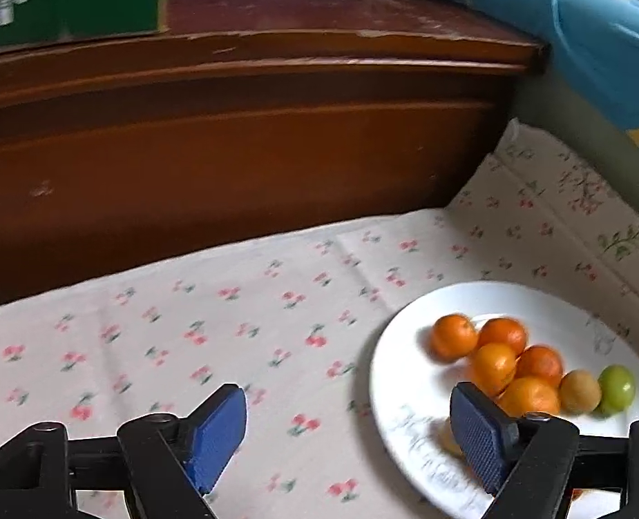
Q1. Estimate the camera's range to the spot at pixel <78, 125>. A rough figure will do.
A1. 0.30 meters

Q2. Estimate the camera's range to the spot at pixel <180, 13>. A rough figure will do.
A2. 0.33 meters

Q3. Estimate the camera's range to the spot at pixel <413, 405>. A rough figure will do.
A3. 0.29 meters

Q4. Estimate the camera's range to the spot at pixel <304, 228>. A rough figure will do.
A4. 0.43 meters

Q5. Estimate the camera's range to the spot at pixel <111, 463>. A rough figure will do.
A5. 0.09 meters

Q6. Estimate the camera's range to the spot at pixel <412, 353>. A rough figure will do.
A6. 0.32 meters

